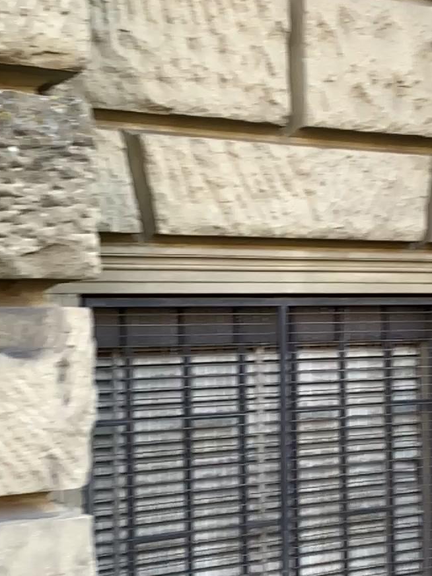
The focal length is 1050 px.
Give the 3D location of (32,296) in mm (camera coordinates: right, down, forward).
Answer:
(-438, 21, 2539)

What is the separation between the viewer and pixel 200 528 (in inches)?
135

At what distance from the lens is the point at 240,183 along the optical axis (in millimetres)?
3258

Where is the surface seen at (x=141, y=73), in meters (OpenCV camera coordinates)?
(-0.22, -0.62, 3.10)

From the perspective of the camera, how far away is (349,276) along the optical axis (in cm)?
347

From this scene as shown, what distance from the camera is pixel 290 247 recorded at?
334 centimetres

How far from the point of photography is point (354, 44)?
3.48m

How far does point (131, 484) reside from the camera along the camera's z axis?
332 centimetres

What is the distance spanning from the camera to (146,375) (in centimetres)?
334

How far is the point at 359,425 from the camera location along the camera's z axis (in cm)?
372

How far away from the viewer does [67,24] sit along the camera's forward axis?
257 cm
